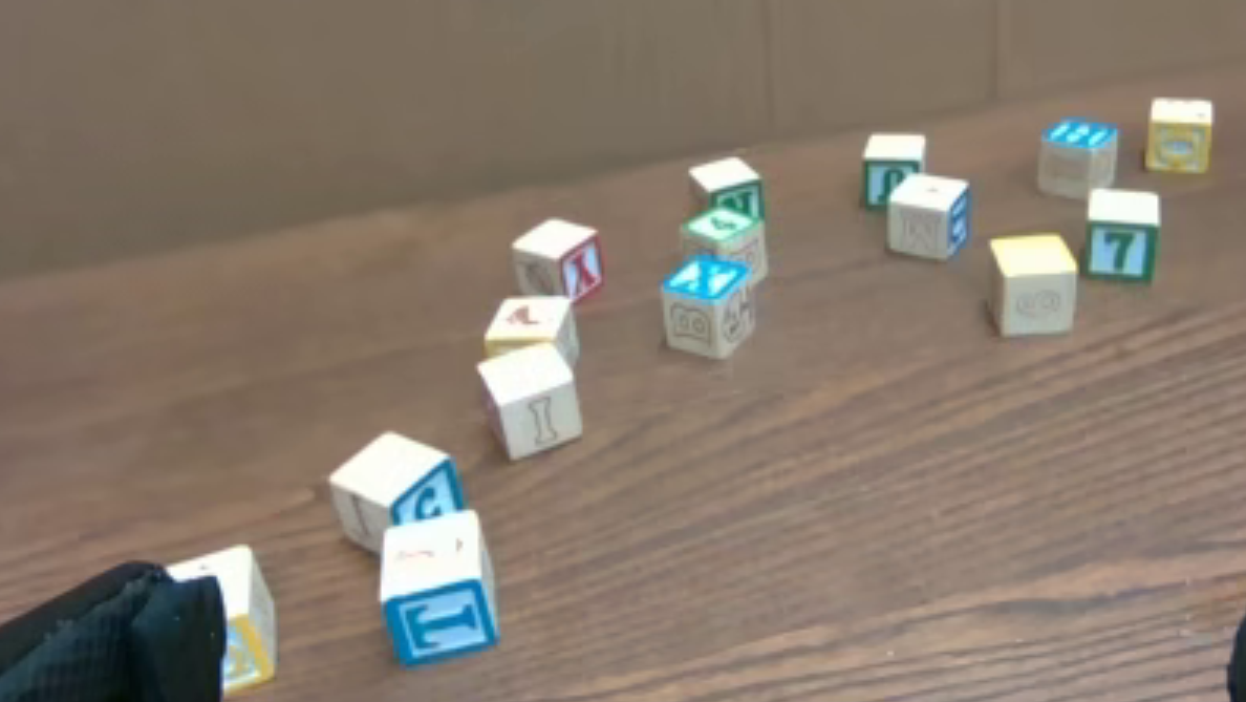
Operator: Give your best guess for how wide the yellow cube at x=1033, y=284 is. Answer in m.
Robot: roughly 0.036m
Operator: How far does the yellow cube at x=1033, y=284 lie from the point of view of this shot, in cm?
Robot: roughly 42.0cm
